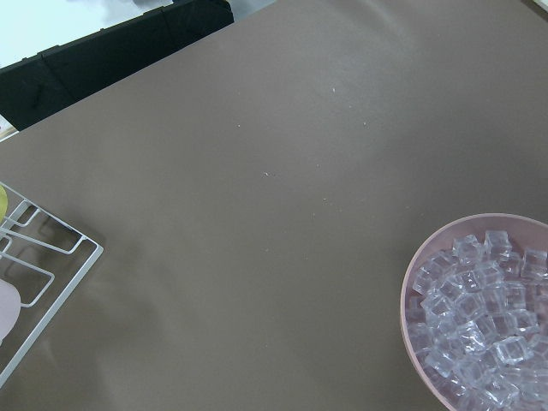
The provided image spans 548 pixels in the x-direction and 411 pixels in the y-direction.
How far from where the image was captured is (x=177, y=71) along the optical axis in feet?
1.99

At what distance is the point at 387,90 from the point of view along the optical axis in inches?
22.42

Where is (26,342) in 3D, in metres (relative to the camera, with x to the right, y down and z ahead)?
(-0.278, 0.151, 0.446)

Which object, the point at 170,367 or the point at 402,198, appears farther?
the point at 402,198

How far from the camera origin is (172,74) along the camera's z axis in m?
0.60

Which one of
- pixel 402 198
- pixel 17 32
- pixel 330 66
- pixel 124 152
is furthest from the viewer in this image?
pixel 17 32

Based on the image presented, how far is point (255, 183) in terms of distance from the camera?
20.52 inches

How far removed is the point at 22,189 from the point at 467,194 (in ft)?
1.92

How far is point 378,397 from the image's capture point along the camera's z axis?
0.41m

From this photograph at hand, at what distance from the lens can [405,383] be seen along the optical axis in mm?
417

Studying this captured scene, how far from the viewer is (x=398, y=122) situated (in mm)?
547

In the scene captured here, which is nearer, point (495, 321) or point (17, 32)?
point (495, 321)

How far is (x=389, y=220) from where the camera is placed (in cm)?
49.1

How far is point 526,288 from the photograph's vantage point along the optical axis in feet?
1.31

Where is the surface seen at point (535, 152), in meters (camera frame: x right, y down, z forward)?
(0.340, -0.072, 0.517)

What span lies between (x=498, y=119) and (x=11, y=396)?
0.69 metres

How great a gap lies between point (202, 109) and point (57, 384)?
0.39m

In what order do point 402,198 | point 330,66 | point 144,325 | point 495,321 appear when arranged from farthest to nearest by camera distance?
point 330,66
point 402,198
point 144,325
point 495,321

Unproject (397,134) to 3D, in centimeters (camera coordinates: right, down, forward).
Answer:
(16.7, -9.9, 53.9)

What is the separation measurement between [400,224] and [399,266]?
0.05 meters

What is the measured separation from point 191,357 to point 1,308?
191 mm

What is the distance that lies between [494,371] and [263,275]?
0.25 metres
